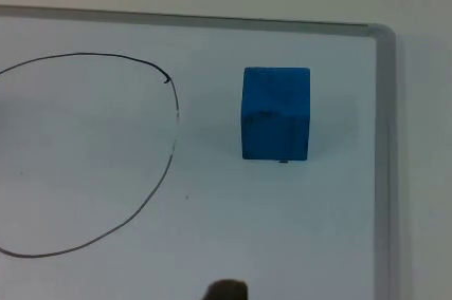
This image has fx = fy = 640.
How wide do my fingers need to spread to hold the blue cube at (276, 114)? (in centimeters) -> Maybe 4.8cm.
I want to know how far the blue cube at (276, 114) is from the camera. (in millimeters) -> I'd say 453mm.
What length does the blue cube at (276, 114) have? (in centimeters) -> Roughly 6.9cm at its longest.
